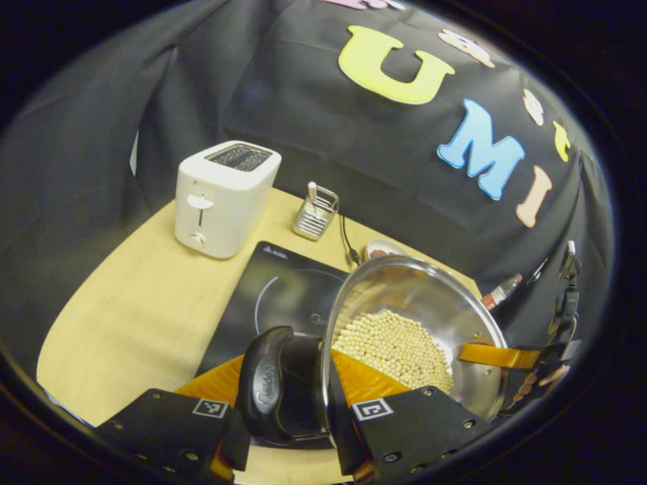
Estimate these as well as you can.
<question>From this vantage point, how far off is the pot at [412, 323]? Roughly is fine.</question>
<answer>25 centimetres</answer>
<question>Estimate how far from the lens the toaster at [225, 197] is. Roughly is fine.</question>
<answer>28 centimetres</answer>
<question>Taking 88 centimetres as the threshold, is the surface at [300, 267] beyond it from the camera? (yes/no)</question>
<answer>No</answer>
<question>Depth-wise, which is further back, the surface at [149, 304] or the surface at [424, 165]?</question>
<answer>The surface at [424, 165]</answer>
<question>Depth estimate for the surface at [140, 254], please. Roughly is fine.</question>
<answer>28 centimetres</answer>
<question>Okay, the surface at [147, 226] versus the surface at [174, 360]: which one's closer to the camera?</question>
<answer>The surface at [174, 360]</answer>
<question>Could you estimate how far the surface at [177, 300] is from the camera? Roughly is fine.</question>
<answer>26 centimetres</answer>
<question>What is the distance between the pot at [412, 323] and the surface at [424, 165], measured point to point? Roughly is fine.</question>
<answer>59 centimetres</answer>
